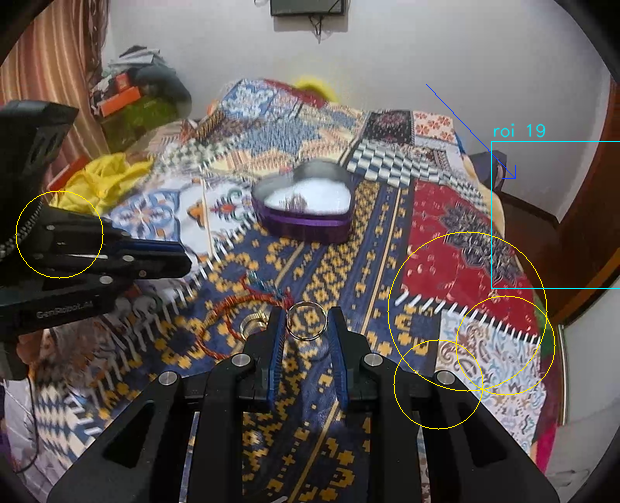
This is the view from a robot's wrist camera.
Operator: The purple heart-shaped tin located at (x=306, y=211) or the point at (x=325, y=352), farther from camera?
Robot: the purple heart-shaped tin located at (x=306, y=211)
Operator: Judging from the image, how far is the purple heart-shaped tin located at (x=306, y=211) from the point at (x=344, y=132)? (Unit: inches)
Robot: approx. 8.7 inches
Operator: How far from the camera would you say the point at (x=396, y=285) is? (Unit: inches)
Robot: approx. 6.7 inches
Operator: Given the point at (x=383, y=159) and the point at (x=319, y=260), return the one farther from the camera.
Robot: the point at (x=383, y=159)
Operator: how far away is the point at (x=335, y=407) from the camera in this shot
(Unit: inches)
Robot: approx. 4.5 inches
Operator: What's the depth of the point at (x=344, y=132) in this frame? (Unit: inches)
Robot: approx. 13.5 inches
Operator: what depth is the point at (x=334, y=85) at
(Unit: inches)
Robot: approx. 43.1 inches
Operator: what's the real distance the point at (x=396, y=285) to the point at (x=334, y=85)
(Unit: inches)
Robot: approx. 53.5 inches
